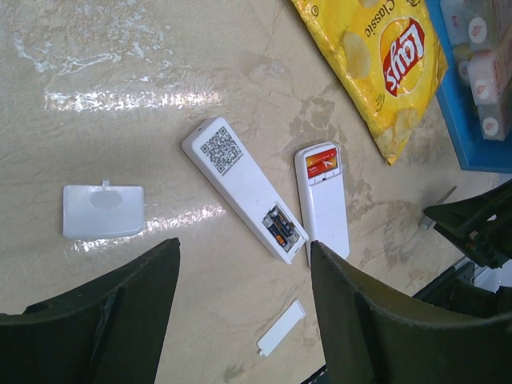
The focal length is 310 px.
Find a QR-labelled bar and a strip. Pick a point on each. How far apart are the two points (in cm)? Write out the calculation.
QR-labelled bar: at (236, 180), depth: about 24.3 cm
Strip: at (282, 328), depth: about 32.7 cm
Offset across the image: about 15.7 cm
Depth offset = 32.7 - 24.3 = 8.4 cm
Distance = sqrt(offset across the image^2 + depth offset^2) = sqrt(15.7^2 + 8.4^2) = 17.8 cm
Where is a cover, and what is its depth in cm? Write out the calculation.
Location: (104, 210)
Edge pixels: (103, 181), (103, 238)
Apparent span = 238 - 181 = 57 px
Physical span: about 3.8 cm
Depth = focal length * physical span / apparent span = 310 * 3.8 / 57 = 20.7 cm
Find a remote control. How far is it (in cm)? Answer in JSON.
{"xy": [326, 213], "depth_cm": 31.9}
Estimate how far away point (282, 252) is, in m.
0.285
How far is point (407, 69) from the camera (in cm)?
36.3
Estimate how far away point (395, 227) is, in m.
0.443
